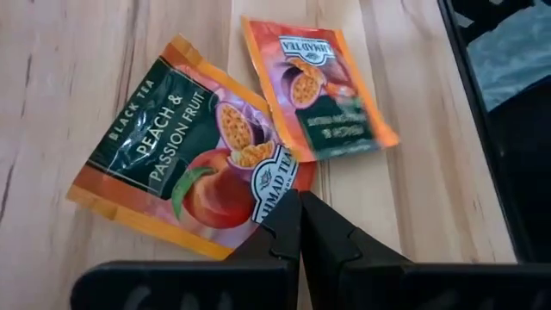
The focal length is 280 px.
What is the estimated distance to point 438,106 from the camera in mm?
159

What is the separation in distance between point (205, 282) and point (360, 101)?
118 millimetres

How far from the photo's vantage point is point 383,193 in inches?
4.95

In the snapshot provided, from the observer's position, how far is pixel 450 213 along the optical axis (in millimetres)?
135

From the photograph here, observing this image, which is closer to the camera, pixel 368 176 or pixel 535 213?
pixel 368 176

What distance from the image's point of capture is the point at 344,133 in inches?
4.84

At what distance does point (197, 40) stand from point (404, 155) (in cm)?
10.9

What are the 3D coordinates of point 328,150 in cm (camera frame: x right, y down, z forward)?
(2.1, -0.3, 11.6)

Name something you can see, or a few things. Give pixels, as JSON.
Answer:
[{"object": "orange-red sachet", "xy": [194, 159]}]

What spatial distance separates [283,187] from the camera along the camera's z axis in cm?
10.7

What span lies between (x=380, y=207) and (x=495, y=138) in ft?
0.36

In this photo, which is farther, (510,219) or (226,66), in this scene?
(510,219)

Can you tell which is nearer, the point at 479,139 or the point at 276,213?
the point at 276,213

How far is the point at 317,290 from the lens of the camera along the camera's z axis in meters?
0.08

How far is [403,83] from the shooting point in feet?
0.50

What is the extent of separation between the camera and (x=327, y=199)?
116 millimetres

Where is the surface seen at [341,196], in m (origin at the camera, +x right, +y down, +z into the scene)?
(0.027, 0.017, 0.118)

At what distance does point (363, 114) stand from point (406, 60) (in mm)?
58
